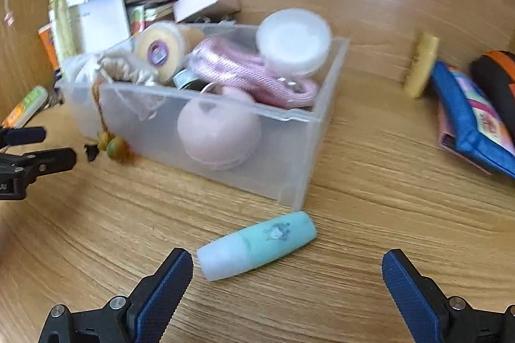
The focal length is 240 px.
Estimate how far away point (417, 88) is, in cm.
28.6
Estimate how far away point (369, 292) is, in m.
0.132
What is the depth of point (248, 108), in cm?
11.1
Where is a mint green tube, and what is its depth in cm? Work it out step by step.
Position in the image: (253, 247)
Edges: (200, 266), (314, 225)
Size in pixels = √((314 - 200)² + (266 - 225)²) = 121 px
Real size ≈ 7.1 cm
Distance = focal length × real size / size in pixels = 240 × 7.1 / 121 = 14.1 cm
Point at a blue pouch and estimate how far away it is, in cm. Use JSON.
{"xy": [481, 136], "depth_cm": 16.9}
